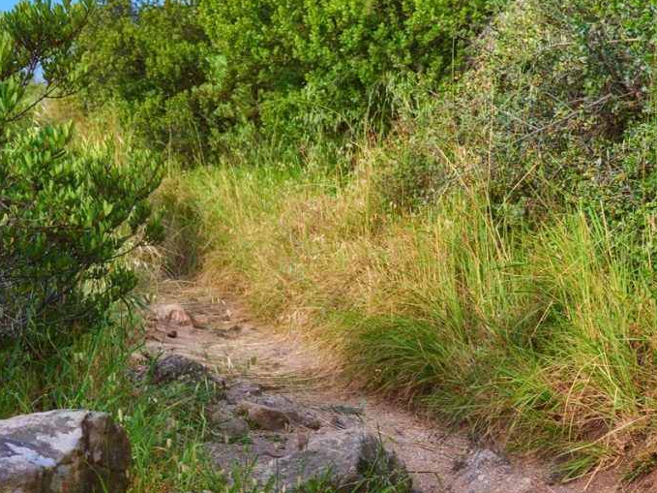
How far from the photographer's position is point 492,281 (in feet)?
19.3

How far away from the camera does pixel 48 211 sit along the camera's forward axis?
468cm

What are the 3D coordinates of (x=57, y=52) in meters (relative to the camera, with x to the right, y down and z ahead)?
(-1.24, -0.88, 4.45)

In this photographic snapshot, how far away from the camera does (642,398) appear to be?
15.3 ft

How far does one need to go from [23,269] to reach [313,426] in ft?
5.85

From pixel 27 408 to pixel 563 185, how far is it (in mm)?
3394

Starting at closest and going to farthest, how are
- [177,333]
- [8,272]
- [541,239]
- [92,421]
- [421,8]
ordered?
[92,421], [8,272], [541,239], [177,333], [421,8]

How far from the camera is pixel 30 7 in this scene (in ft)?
13.9

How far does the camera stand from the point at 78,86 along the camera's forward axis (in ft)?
16.4

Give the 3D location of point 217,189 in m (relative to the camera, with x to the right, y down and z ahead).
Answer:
(-1.14, -0.58, 9.92)

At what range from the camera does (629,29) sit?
5.46 metres

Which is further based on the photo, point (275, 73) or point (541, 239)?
point (275, 73)

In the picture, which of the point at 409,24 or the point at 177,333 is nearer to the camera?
the point at 177,333

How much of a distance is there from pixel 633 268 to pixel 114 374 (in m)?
2.80

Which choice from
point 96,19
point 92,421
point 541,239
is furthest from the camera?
point 96,19

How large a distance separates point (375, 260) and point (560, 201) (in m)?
1.35

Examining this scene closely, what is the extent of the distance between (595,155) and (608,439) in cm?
203

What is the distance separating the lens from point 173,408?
5140mm

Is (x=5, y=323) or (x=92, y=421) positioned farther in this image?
(x=5, y=323)

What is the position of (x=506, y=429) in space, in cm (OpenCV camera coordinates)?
(97, 99, 525)

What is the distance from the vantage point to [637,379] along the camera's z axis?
4.75 metres

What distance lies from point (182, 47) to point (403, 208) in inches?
193

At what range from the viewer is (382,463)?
177 inches
